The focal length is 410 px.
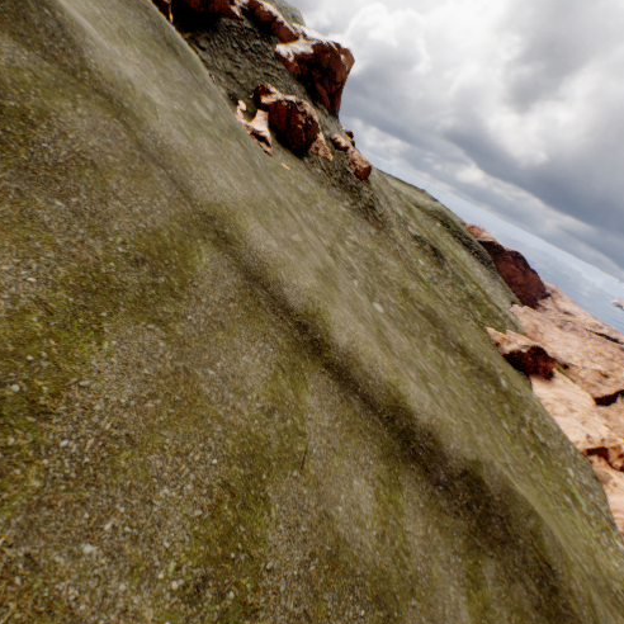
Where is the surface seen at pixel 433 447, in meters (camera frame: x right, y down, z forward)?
(3.15, 3.56, 11.04)

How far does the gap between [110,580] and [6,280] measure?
3.39m

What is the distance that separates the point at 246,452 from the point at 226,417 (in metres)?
0.59

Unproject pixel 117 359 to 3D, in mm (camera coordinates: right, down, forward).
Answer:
(-2518, 612, 5034)

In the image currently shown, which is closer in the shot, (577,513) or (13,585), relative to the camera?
(13,585)

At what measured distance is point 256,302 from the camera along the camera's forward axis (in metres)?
8.46

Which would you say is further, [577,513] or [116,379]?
[577,513]

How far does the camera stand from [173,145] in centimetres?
929

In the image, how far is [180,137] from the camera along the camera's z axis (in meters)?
10.1

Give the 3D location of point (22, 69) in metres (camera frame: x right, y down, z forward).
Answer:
(-4.75, -3.98, 6.25)

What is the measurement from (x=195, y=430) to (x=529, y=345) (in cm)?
4950

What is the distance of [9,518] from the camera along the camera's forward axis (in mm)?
3267

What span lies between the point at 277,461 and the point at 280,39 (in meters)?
42.3

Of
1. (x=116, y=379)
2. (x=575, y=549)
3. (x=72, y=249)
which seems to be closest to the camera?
(x=116, y=379)

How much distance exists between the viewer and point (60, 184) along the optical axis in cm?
573

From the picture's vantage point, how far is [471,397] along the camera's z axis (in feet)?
83.6

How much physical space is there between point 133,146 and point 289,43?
124ft

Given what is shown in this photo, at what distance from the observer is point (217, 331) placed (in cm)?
707

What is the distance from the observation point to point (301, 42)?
38572 mm

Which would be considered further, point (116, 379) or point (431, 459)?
point (431, 459)

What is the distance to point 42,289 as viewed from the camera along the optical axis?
4713mm

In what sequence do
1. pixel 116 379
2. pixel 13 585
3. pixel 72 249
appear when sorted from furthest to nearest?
pixel 72 249 > pixel 116 379 > pixel 13 585

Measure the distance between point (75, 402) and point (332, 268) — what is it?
1409 cm
